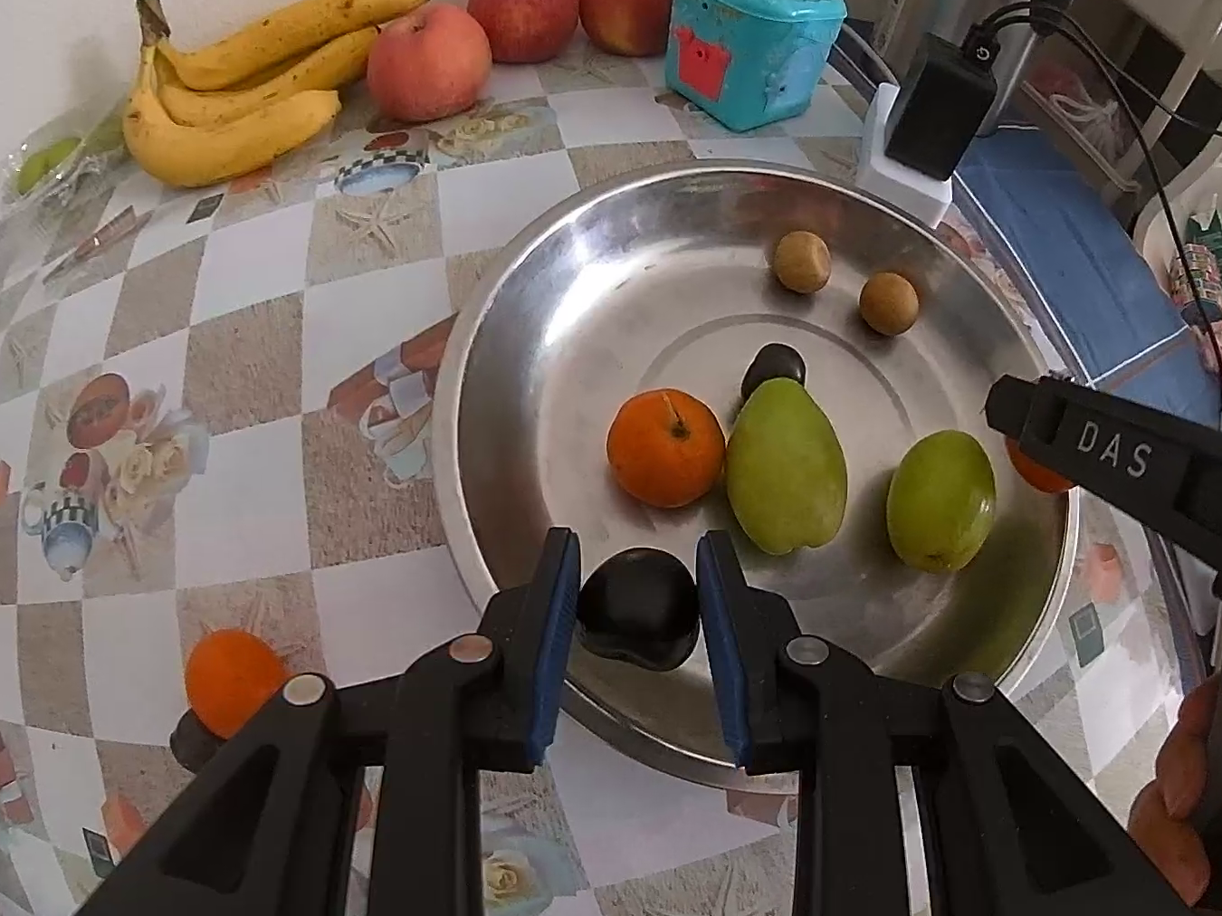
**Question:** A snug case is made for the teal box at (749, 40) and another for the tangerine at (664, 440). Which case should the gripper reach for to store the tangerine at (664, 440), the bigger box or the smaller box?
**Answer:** the smaller box

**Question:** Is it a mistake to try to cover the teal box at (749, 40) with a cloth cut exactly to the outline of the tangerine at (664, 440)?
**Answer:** yes

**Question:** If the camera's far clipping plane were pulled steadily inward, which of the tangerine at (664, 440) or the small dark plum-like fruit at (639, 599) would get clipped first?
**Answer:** the tangerine

